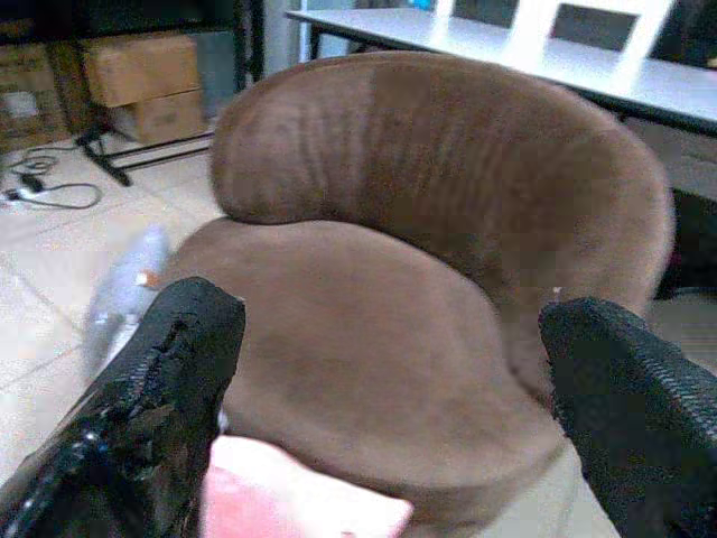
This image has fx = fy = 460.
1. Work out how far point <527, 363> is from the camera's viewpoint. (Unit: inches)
27.1 inches.
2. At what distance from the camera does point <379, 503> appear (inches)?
22.1 inches.
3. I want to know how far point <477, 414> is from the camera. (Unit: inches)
25.3 inches.
